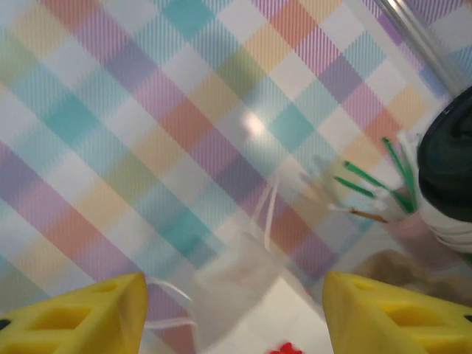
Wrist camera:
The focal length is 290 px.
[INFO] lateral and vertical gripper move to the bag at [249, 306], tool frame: 0.017 meters to the right, 0.159 meters down
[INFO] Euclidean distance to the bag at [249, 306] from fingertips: 0.203 meters
